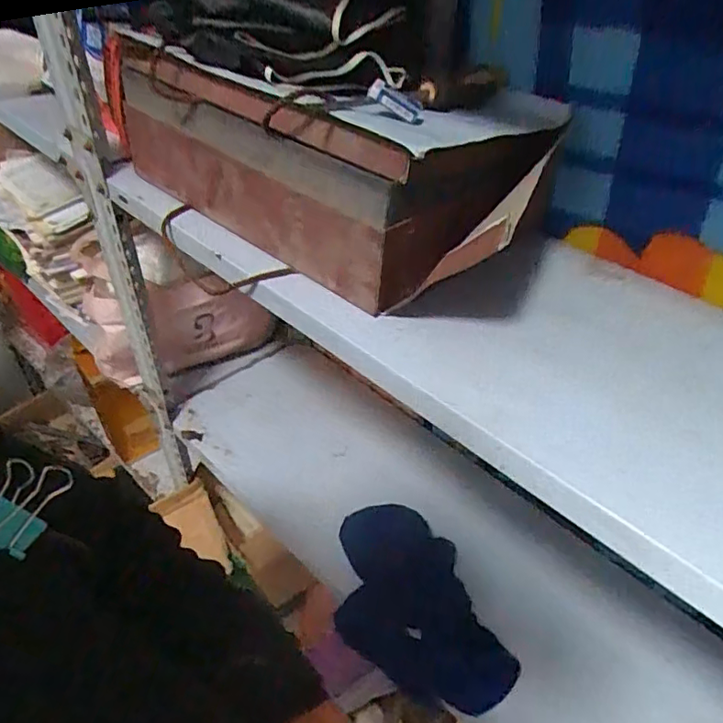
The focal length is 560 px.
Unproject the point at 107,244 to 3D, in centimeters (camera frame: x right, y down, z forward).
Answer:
(-32.9, -15.2, 72.6)

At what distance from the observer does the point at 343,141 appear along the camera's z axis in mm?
410

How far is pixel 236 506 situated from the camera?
3.301 ft

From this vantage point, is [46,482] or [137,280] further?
[137,280]

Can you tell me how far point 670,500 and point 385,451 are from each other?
53.2cm

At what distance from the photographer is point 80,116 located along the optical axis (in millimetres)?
619

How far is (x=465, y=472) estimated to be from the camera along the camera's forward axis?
0.827 meters

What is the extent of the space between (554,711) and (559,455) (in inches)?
15.72

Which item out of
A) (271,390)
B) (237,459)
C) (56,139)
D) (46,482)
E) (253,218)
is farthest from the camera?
(271,390)

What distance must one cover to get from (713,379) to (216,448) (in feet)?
2.141

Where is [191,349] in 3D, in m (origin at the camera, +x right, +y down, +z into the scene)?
(-0.294, -0.021, 0.969)

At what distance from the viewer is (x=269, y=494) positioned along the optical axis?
78.9 cm

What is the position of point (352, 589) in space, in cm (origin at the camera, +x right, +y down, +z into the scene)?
(-1.1, 28.2, 69.4)

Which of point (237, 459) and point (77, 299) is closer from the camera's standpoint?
point (237, 459)

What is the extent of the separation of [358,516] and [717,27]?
0.636 m

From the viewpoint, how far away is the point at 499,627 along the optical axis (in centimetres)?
66.0

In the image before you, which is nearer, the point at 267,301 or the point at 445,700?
the point at 267,301

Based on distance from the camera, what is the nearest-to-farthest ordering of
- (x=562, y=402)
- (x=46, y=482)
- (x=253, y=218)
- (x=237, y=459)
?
(x=46, y=482) → (x=562, y=402) → (x=253, y=218) → (x=237, y=459)

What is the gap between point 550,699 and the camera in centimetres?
60.1

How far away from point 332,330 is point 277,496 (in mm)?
417

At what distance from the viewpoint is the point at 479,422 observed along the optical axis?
14.62 inches

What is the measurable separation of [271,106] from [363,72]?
0.287 feet

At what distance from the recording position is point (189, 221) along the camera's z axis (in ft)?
1.825
